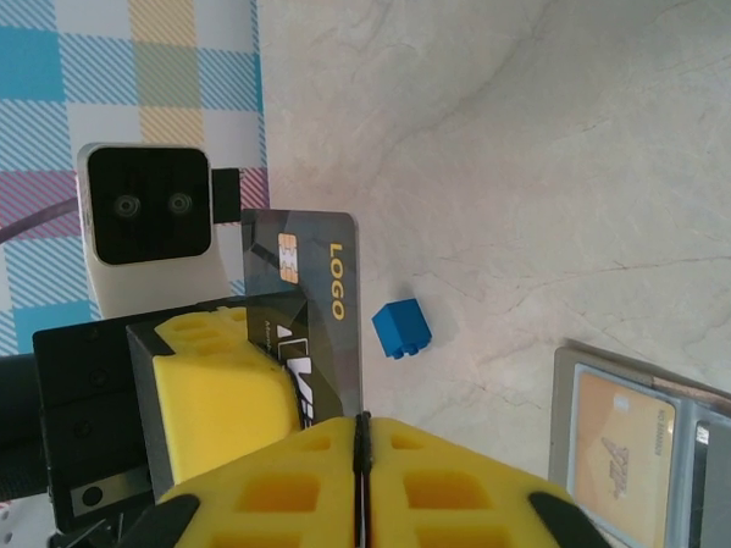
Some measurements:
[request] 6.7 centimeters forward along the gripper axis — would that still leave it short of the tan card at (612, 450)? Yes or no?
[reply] yes
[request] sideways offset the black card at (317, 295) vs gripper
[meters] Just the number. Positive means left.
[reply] 0.011
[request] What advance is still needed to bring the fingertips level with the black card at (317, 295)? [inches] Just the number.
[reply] 1.5
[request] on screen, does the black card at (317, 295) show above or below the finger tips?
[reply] above
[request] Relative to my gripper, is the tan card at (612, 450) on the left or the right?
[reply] right
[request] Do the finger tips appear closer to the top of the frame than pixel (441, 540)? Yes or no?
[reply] yes
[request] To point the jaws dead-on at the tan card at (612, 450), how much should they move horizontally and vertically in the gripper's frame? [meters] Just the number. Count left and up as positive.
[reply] [-0.143, -0.141]
